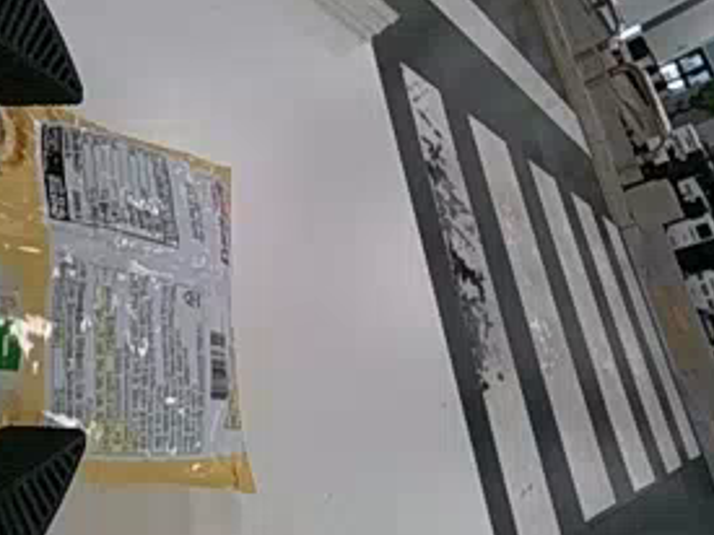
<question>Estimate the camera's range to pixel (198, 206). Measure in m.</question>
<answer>Close to 0.31 m.</answer>
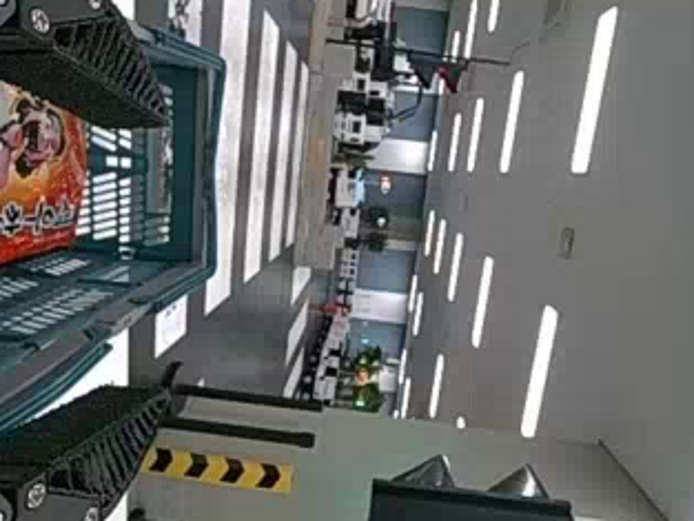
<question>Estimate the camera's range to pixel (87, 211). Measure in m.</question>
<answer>Close to 0.46 m.</answer>
